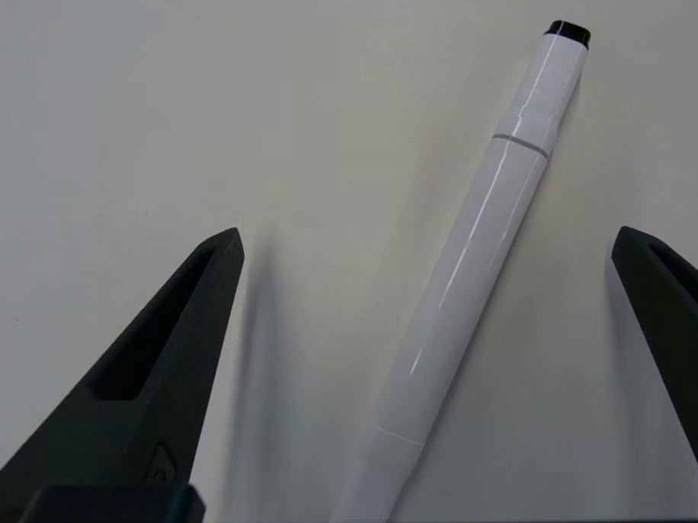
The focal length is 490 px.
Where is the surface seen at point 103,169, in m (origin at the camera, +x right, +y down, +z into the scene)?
(-0.076, -0.029, 0.161)

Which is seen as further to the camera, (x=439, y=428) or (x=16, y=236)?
(x=16, y=236)

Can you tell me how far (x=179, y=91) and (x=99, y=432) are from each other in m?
0.118

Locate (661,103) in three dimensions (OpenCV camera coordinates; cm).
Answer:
(9.0, -4.6, 13.2)

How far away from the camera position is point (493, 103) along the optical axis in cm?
14.1

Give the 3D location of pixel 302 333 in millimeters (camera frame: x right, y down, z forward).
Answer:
(-13, 21, 145)

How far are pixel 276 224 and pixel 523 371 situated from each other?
0.083 meters

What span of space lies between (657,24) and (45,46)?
0.624 feet

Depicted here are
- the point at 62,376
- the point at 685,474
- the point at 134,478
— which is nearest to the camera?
the point at 134,478

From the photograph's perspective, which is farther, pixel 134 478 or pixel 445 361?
pixel 445 361

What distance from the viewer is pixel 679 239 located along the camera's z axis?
128 mm

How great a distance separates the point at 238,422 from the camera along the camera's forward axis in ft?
0.479

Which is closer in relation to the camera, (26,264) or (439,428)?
(439,428)

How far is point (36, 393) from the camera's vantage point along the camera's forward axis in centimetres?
15.7

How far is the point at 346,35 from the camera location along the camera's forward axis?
15.1cm

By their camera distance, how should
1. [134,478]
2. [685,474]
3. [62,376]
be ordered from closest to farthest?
[134,478] → [685,474] → [62,376]

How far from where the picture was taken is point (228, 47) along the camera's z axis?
157 millimetres

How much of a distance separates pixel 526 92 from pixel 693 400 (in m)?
0.085

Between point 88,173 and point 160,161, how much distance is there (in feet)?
0.078

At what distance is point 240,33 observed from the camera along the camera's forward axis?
0.157m

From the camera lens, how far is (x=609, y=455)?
126 mm

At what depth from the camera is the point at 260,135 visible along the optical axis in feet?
0.501

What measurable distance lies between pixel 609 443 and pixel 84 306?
0.158m
